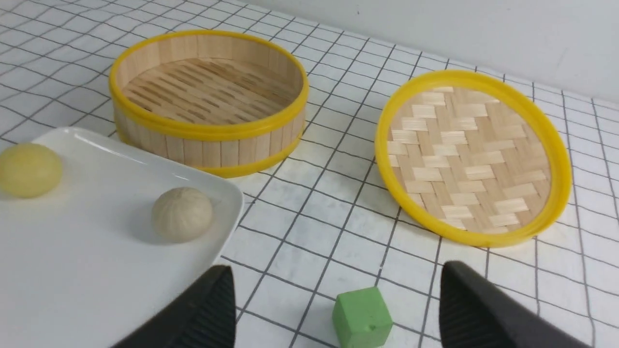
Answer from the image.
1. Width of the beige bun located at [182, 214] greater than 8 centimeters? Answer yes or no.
no
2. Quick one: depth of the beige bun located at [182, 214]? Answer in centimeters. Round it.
38 centimeters
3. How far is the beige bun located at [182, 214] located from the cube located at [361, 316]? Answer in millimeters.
175 millimeters
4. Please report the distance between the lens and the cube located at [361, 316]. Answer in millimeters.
333 millimeters
